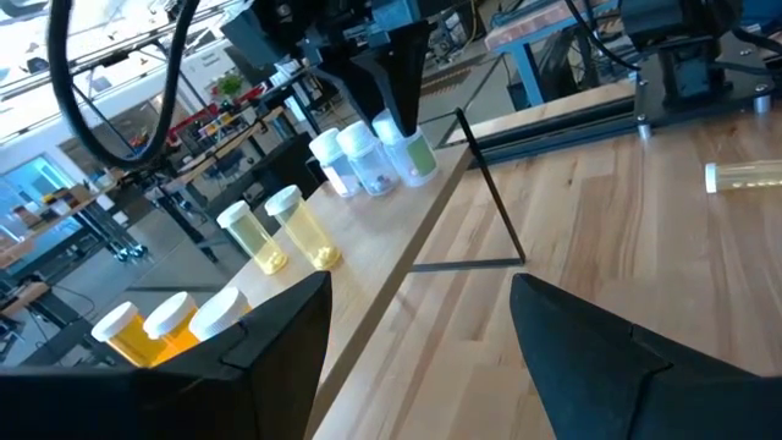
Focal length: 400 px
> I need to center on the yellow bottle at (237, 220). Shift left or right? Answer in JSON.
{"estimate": "left"}
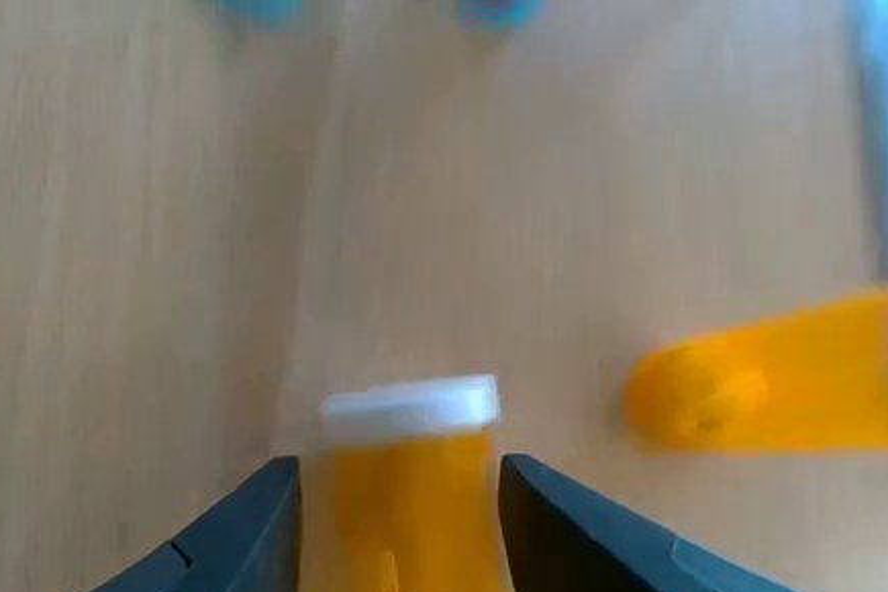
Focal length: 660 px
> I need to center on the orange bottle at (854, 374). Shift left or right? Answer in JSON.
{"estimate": "right"}
